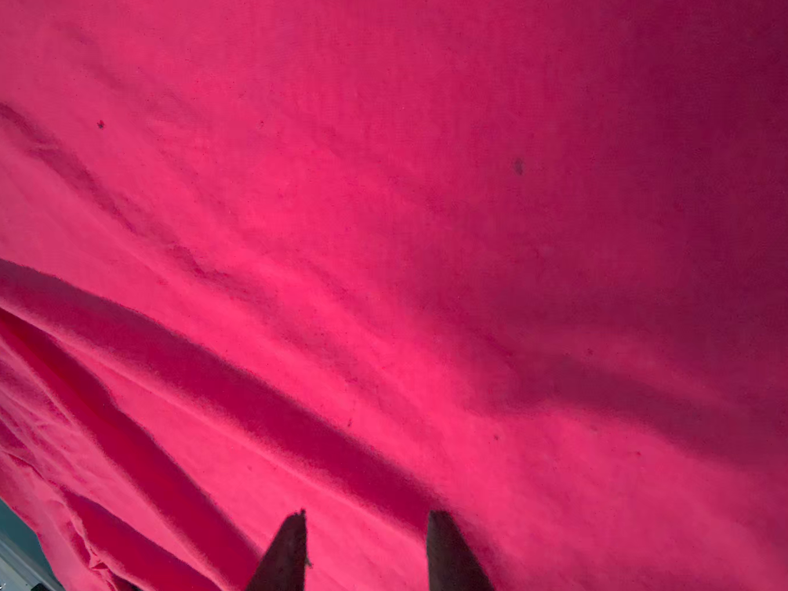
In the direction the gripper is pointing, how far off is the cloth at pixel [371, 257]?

4.4 cm.

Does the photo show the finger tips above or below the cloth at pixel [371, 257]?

Below.

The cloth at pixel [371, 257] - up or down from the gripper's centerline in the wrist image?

Up.

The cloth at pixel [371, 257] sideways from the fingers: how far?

Right 0.6 cm.

